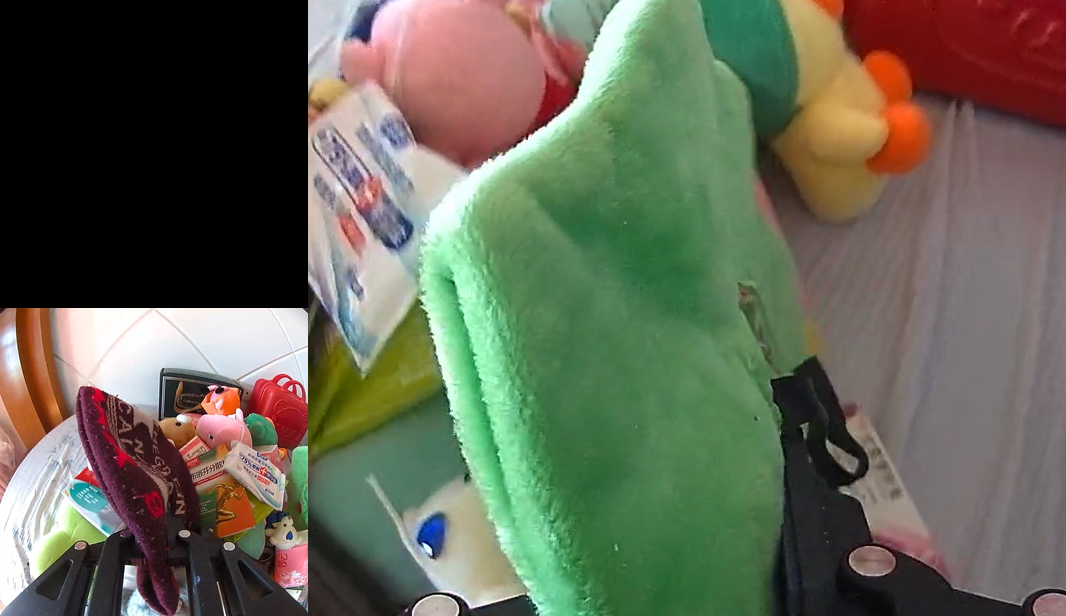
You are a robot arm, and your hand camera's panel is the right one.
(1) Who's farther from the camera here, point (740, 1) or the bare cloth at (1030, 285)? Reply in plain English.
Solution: Of point (740, 1) and the bare cloth at (1030, 285), the camera is farther from the bare cloth at (1030, 285).
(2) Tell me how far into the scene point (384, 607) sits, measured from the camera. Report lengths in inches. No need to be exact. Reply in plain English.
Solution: The estimated depth of point (384, 607) from the camera is 7 in.
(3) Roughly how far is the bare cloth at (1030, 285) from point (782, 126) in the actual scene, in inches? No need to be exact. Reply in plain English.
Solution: A straight line from the bare cloth at (1030, 285) to point (782, 126) would be 7 in long.
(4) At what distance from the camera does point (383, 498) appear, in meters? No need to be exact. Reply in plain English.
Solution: Point (383, 498) appears at a camera distance of 0.20 m.
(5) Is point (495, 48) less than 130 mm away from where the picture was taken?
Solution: Nope
